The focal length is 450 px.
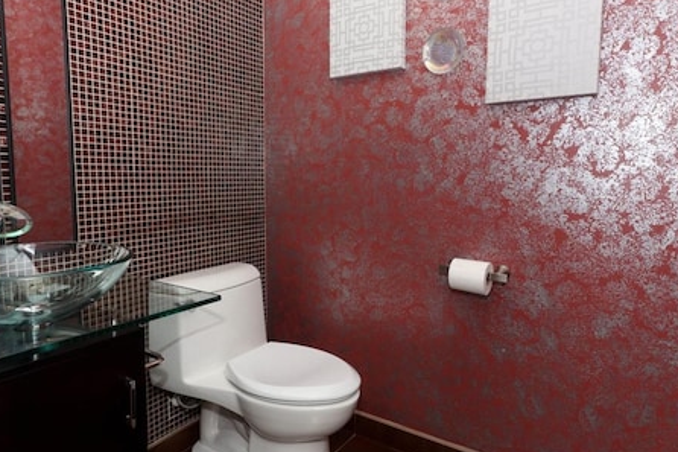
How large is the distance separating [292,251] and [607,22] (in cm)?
146

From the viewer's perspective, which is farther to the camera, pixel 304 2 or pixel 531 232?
pixel 304 2

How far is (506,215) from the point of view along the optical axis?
159cm

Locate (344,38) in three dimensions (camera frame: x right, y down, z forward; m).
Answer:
(0.02, -0.76, 1.84)

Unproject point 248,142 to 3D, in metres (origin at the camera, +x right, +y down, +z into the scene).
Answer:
(-0.42, -0.39, 2.08)

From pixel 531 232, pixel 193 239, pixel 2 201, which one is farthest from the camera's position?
pixel 193 239

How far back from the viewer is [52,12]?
1375 millimetres

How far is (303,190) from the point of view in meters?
2.04

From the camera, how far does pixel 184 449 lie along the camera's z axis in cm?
188

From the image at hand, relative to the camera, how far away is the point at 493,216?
1.61 meters

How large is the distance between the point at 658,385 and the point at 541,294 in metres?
0.41

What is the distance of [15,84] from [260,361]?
1210 mm

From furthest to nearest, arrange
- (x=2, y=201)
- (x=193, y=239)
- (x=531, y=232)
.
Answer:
1. (x=193, y=239)
2. (x=531, y=232)
3. (x=2, y=201)

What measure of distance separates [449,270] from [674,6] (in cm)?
100

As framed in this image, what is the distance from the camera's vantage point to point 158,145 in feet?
5.55

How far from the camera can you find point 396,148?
1.78 m

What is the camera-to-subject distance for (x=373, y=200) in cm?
185

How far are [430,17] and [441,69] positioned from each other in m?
0.19

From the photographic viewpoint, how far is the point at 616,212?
4.69 feet

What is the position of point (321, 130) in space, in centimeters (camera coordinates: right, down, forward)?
(-8, -42, 196)

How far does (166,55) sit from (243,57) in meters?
0.42

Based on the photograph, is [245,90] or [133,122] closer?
[133,122]
